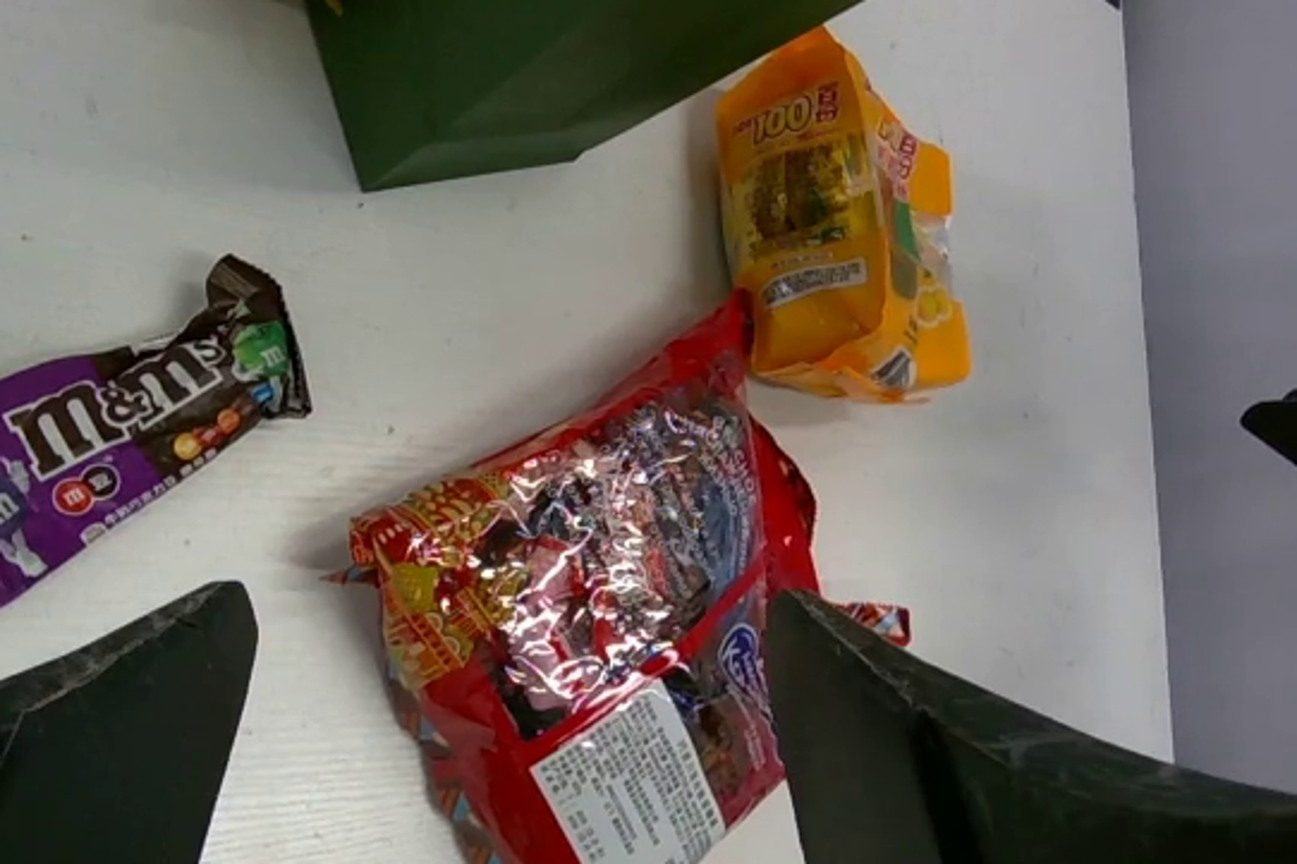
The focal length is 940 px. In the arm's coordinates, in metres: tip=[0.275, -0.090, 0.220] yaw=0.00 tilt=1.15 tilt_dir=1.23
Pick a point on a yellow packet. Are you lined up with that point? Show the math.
Yellow packet: pixel (838, 199)
Where the gripper would land, going straight down: (166, 627)
Error right in the picture ~ 0.254 m
Error up in the picture ~ 0.189 m
Picture right, in the arm's axes = (cos(yaw), sin(yaw)) = (cos(0.00), sin(0.00)) = (1.000, 0.000)
Picture up, in the arm's axes = (-sin(yaw), cos(yaw)) = (0.000, 1.000)
Move = error right * picture right + error up * picture up = 0.254 * (1.000, 0.000) + 0.189 * (0.000, 1.000) = (0.254, 0.189) m
Goal = tip + move = (0.275, -0.090) + (0.254, 0.189) = (0.529, 0.099) m
Distance to move = sqrt(0.254**2 + 0.189**2) = 0.317 m
Lined up (within 0.02 m)? 0.317 >= 0.02, so no
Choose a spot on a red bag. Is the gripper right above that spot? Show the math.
Red bag: pixel (580, 587)
Where the gripper would land, going straight down: (166, 627)
Error right in the picture ~ 0.131 m
Error up in the picture ~ 0.015 m
Picture right, in the arm's axes = (cos(yaw), sin(yaw)) = (cos(0.00), sin(0.00)) = (1.000, 0.000)
Picture up, in the arm's axes = (-sin(yaw), cos(yaw)) = (0.000, 1.000)
Move = error right * picture right + error up * picture up = 0.131 * (1.000, 0.000) + 0.015 * (0.000, 1.000) = (0.131, 0.015) m
Goal = tip + move = (0.275, -0.090) + (0.131, 0.015) = (0.406, -0.075) m
Distance to move = sqrt(0.131**2 + 0.015**2) = 0.132 m
Lined up (within 0.02 m)? 0.132 >= 0.02, so no
